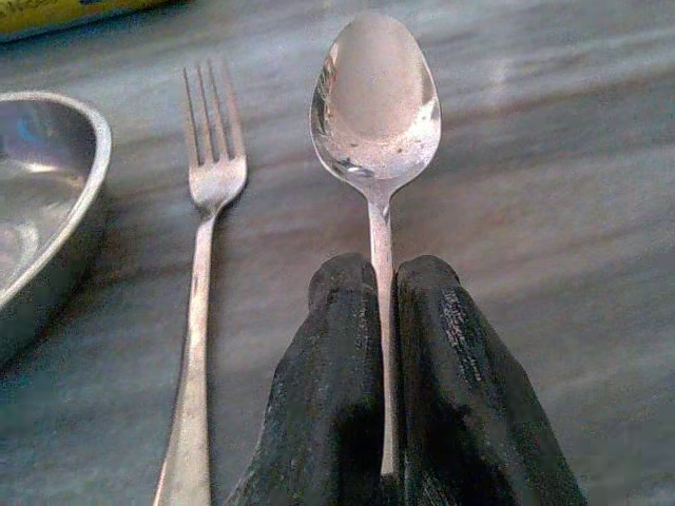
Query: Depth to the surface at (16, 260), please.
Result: Approximately 151mm
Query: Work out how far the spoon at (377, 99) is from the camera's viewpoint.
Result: Approximately 136mm
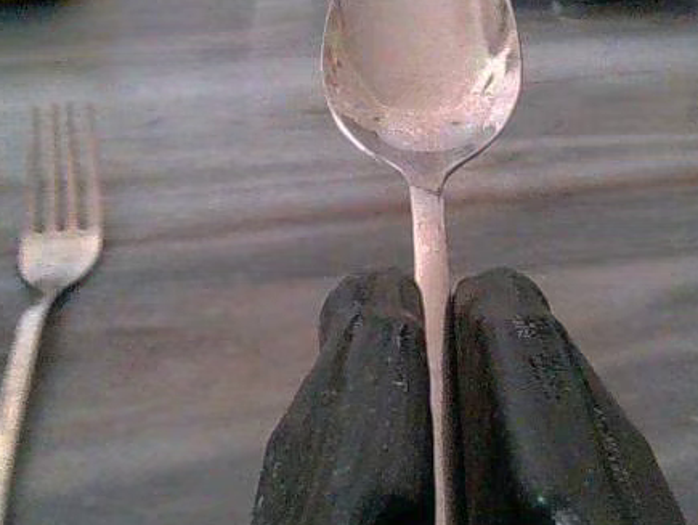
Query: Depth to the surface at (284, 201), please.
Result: Approximately 224mm
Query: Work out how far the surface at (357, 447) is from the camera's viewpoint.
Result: Approximately 61mm
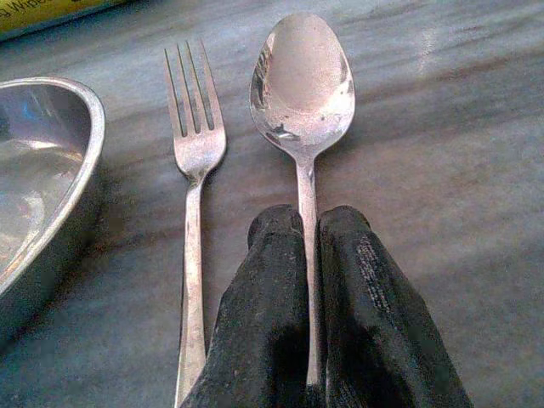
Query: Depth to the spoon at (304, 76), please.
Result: Approximately 137mm
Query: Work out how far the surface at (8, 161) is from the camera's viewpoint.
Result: Approximately 161mm
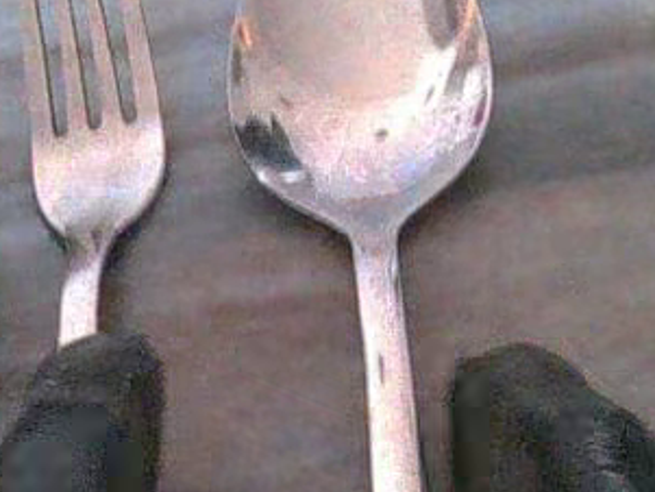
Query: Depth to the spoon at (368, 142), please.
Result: Approximately 146mm
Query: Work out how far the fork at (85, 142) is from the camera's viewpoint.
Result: Approximately 148mm
